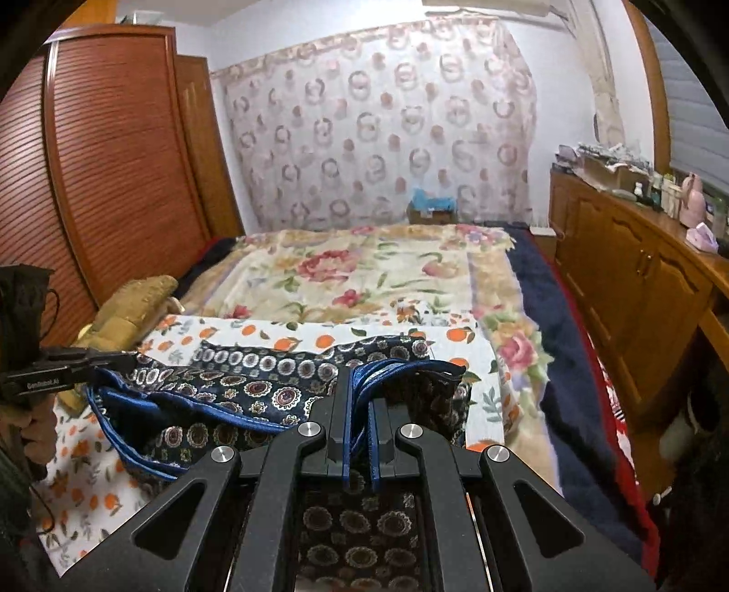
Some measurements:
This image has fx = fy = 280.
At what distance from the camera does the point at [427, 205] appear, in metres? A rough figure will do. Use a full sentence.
The point at [427, 205] appears at a camera distance of 1.78 metres.
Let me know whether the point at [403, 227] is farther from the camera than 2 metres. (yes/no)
no
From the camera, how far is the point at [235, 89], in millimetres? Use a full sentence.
Measured from the camera, the point at [235, 89] is 1618 millimetres away.
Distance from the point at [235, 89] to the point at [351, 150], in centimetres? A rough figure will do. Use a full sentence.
A string stretched from the point at [351, 150] to the point at [235, 89] would measure 115 centimetres.
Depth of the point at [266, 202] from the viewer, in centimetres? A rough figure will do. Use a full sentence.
The point at [266, 202] lies at roughly 216 centimetres from the camera.
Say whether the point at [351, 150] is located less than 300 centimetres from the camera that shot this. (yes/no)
yes
